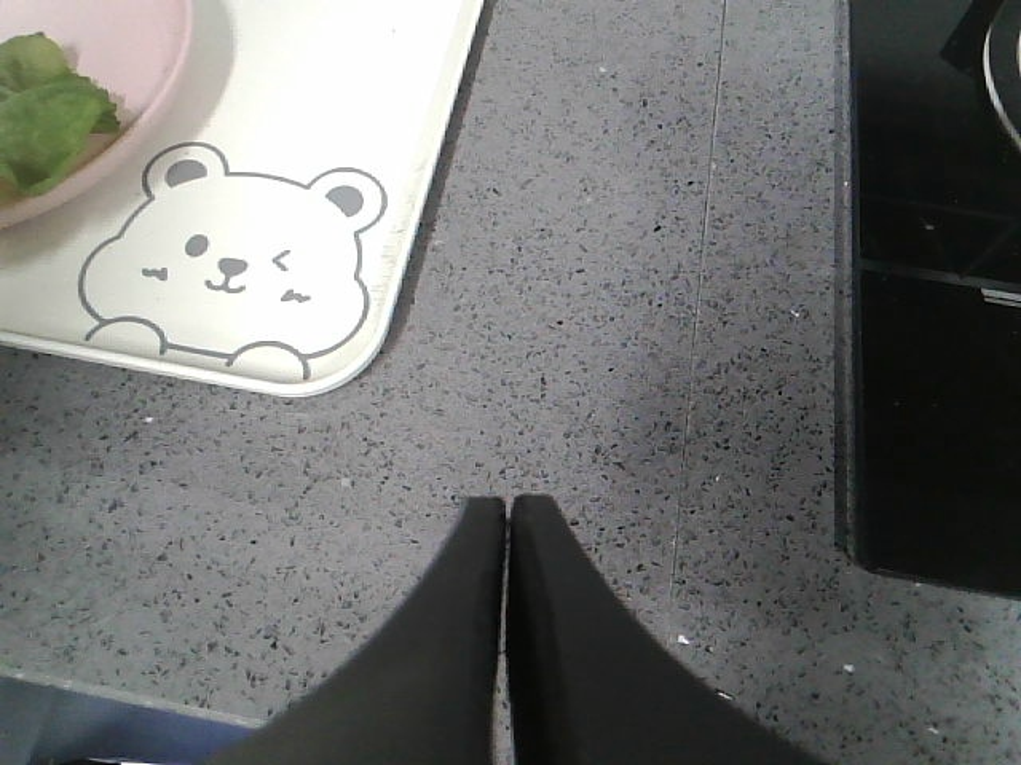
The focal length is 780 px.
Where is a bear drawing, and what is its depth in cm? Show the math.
Pixel: (232, 263)
Edges: (112, 237), (360, 279)
Size in pixels = √((360 - 112)² + (279 - 237)²) = 252 px
True size ≈ 10.4 cm
Distance = focal length · true size / size in pixels = 780 · 10.4 / 252 = 32.2 cm
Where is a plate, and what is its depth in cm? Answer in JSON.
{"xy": [125, 43], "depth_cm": 36.0}
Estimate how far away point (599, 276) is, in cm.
32.0
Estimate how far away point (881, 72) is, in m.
0.371
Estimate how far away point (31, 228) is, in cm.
32.4
